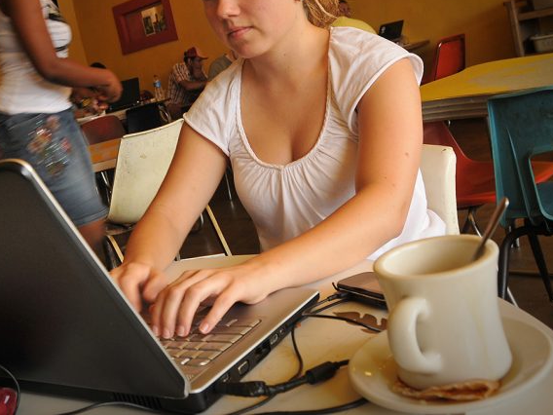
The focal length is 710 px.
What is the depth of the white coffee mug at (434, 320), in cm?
55.6
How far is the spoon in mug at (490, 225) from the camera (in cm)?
57.7
